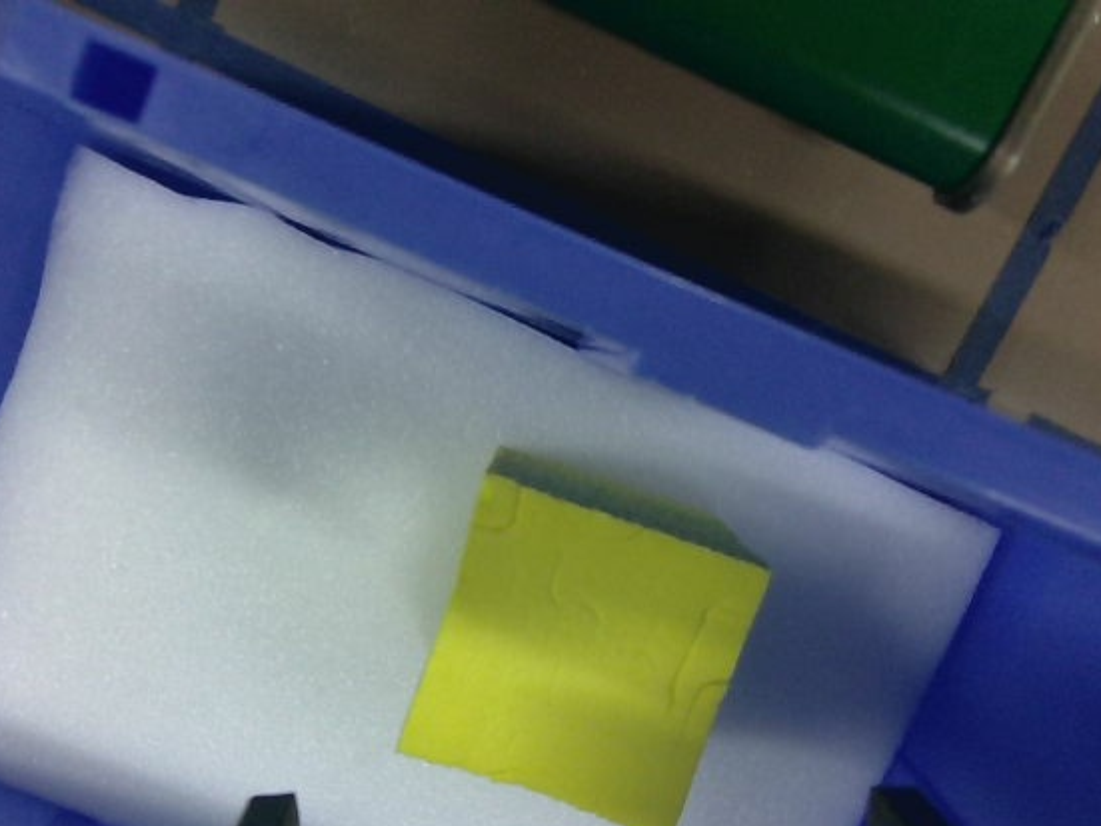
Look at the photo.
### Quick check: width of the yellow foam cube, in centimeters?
5.9

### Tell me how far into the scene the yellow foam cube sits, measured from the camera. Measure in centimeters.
19.1

